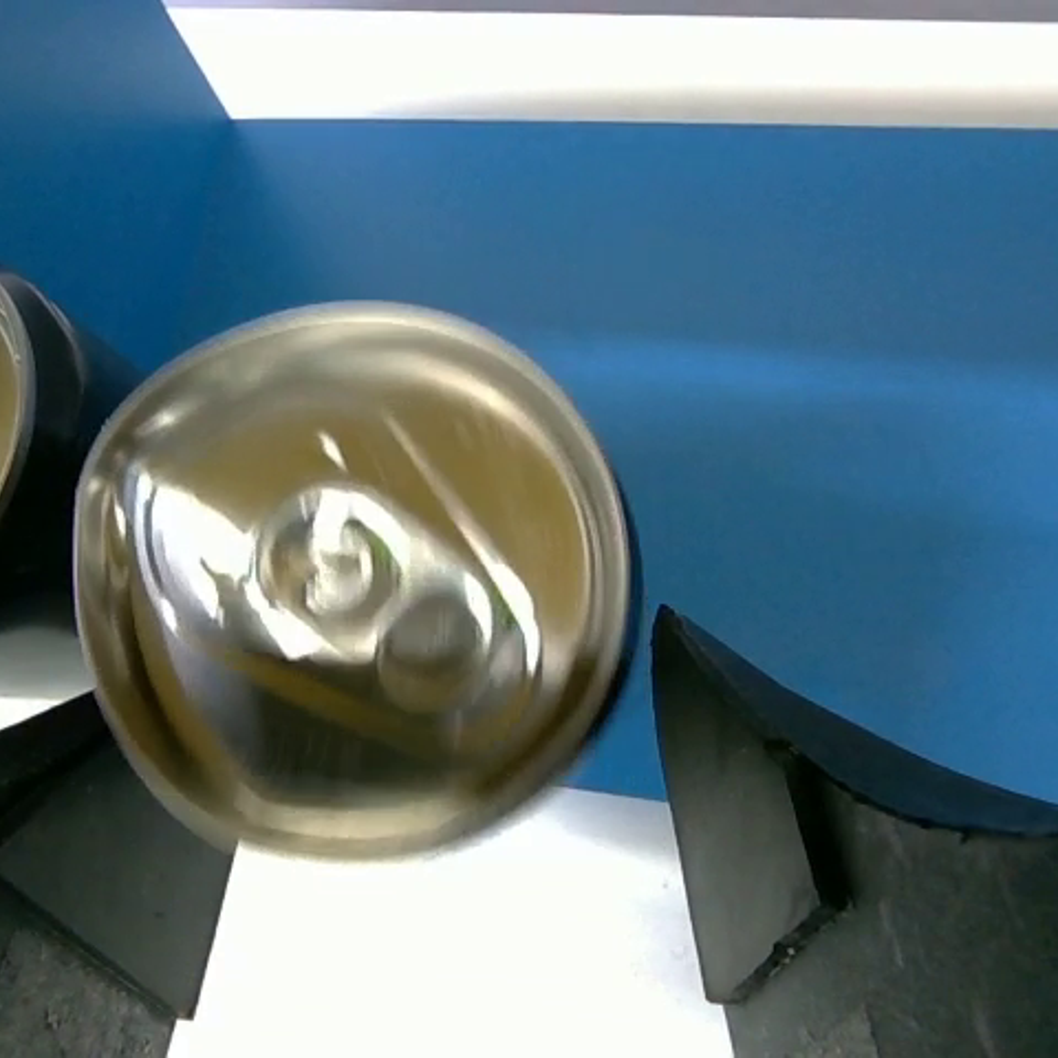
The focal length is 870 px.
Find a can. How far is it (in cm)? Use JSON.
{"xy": [355, 560], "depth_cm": 8.0}
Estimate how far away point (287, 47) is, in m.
0.298
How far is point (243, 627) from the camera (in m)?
0.081
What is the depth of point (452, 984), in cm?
21.5
